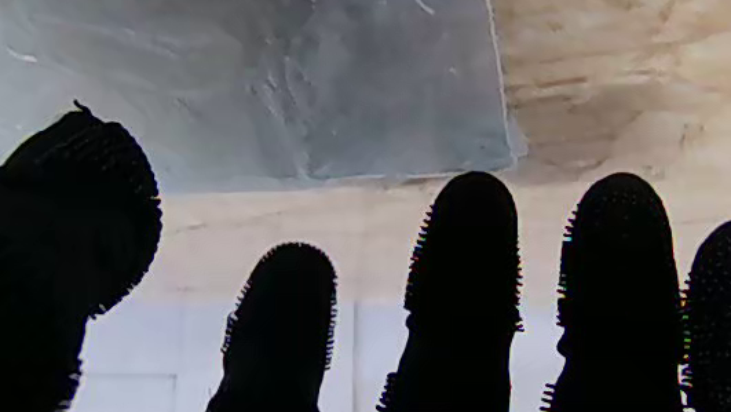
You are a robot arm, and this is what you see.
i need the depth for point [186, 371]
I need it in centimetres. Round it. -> 42 cm.
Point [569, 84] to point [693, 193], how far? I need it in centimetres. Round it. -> 8 cm.
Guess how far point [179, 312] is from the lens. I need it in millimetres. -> 432 mm.
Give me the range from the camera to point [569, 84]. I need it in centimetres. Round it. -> 14 cm.
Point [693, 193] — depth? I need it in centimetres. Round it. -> 19 cm.
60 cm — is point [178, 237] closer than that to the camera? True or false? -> True.
